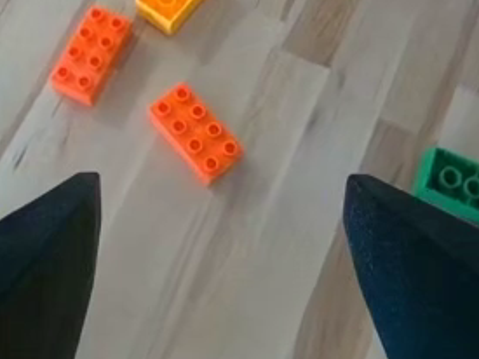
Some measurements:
Judging by the image, how wide do you think the orange brick at 82,70 is?
[A] 1.0 cm [B] 3.3 cm [C] 1.5 cm [D] 2.2 cm
B
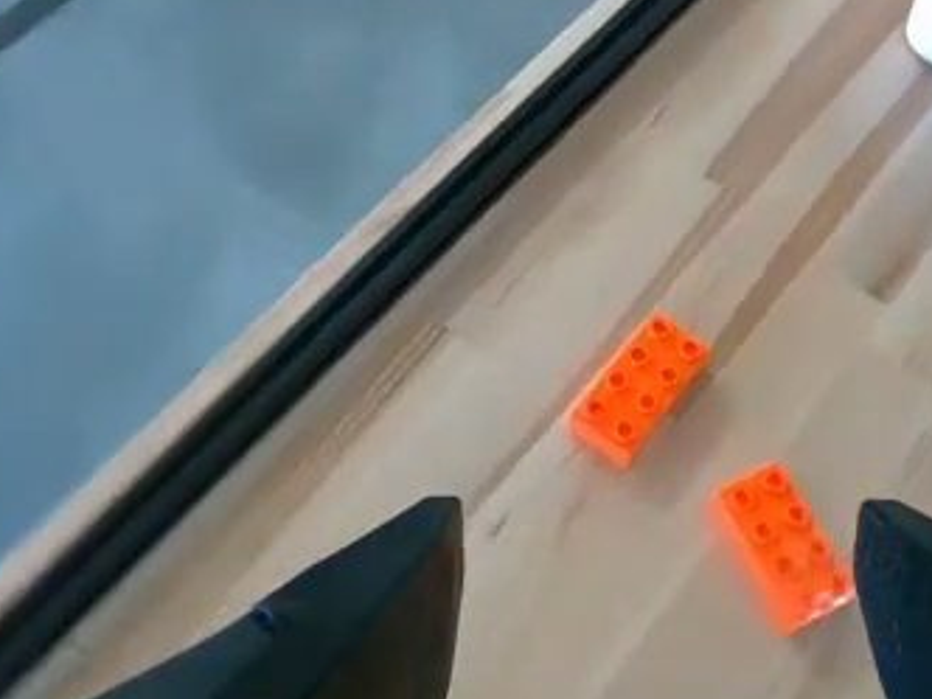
Judging by the image, how wide do you think the red-orange block at 770,529 is?
[A] 2.1 cm [B] 1.4 cm [C] 0.9 cm [D] 3.3 cm
D
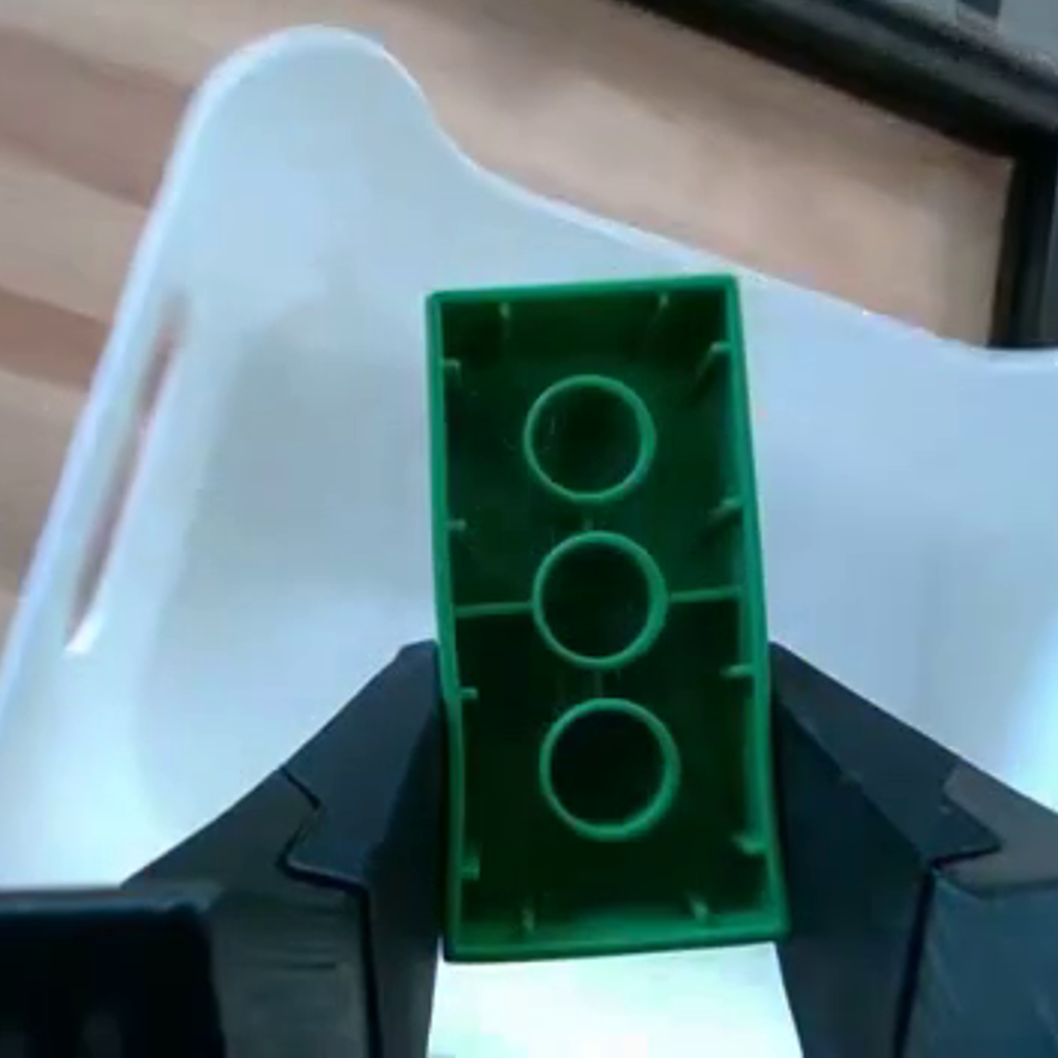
Judging by the image, how wide do you think the green block is?
[A] 3.0 cm [B] 1.8 cm
A
